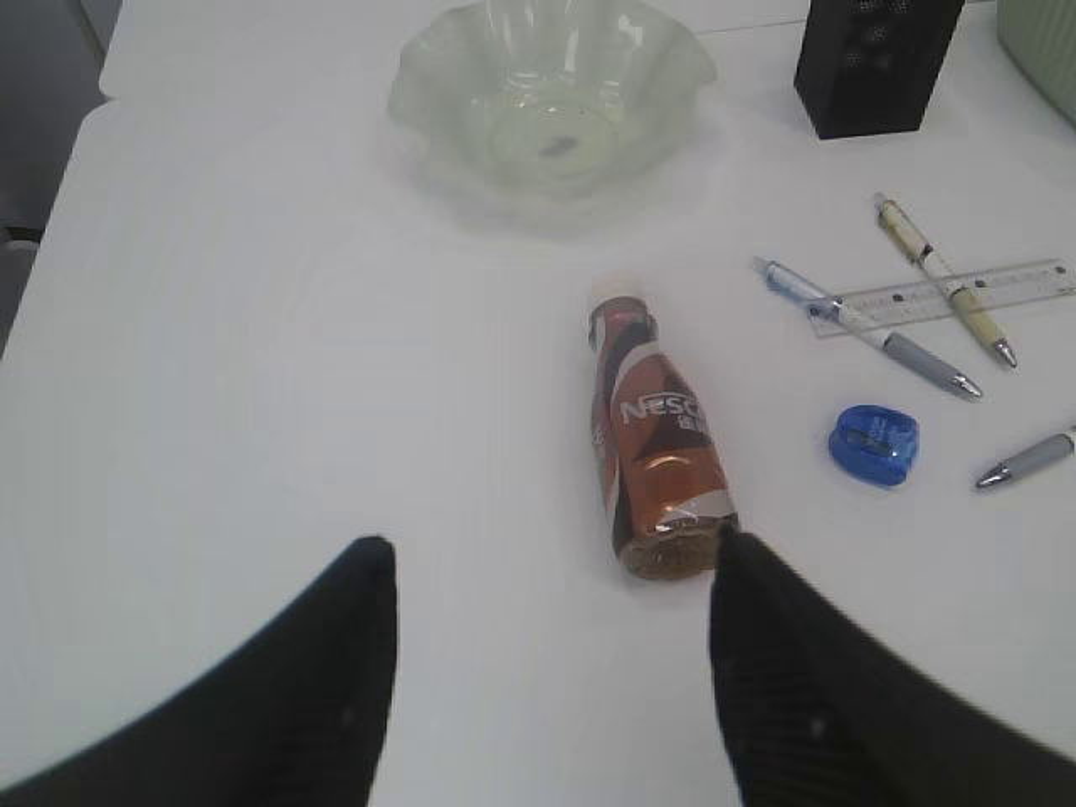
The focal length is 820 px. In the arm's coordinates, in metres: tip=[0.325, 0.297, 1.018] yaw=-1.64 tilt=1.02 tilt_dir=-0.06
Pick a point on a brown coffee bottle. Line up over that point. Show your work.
Brown coffee bottle: pixel (663, 478)
Going straight down, the gripper lands: below the image
Error right in the image ≈ 0.048 m
Error up in the image ≈ 0.138 m
Image right, in the arm's axes = (cos(yaw), sin(yaw)) = (cos(-1.64), sin(-1.64)) = (-0.069, -0.998)
Image up, in the arm's axes = (-sin(yaw), cos(yaw)) = (0.998, -0.069)
Move = error right × image right + error up × image up = 0.048 × (-0.069, -0.998) + 0.138 × (0.998, -0.069) = (0.134, -0.057) m
New position = tip + move = (0.325, 0.297) + (0.134, -0.057) = (0.459, 0.240) m
Length of the move = √(0.134² + (-0.057)²) = 0.146 m
Lined up before moving (within 0.02 m)? 0.146 ≥ 0.02, so no
